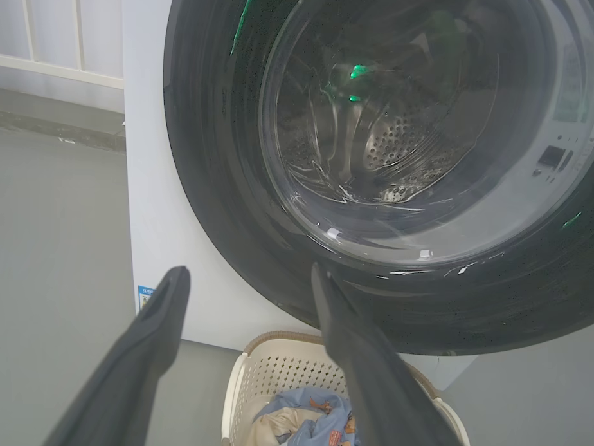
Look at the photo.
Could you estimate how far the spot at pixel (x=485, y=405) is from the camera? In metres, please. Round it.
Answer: Roughly 0.64 metres.
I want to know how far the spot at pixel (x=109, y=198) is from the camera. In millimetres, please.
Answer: 917 millimetres, roughly.
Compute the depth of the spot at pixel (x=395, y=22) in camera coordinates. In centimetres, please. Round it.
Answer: I'd say 35 centimetres.
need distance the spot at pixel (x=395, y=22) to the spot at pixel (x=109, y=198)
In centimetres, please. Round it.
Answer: Around 90 centimetres.
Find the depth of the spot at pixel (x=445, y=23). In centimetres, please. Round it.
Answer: Approximately 35 centimetres.
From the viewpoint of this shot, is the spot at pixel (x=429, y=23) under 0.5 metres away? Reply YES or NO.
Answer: YES
